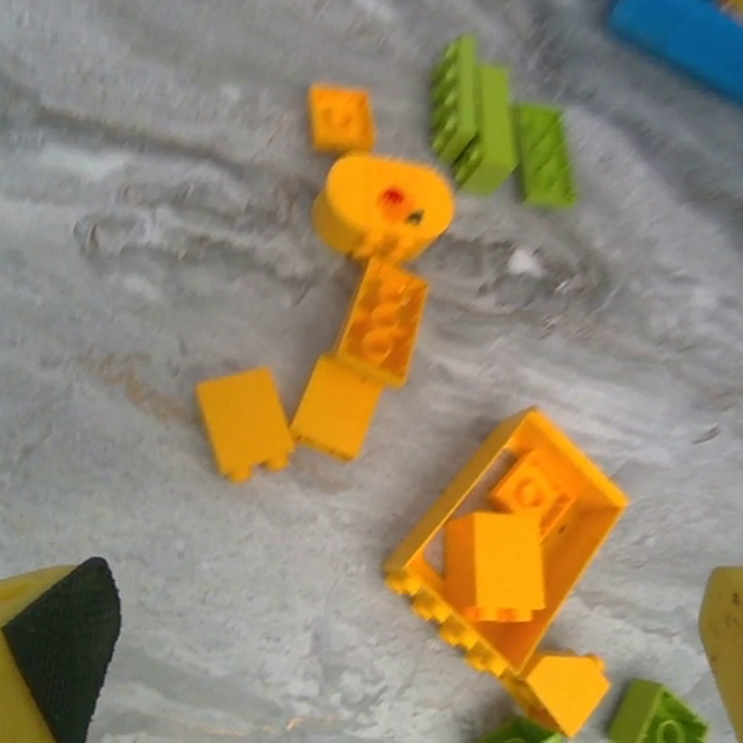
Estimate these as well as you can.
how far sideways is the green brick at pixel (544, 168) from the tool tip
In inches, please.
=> Right: 3 in.
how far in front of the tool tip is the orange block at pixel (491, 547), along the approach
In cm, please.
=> 13 cm.
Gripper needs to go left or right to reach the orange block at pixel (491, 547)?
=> Right.
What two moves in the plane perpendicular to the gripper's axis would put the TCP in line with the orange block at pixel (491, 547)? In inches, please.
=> Right: 1 in / down: 4 in.
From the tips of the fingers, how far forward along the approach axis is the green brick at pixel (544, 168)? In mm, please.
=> 300 mm.
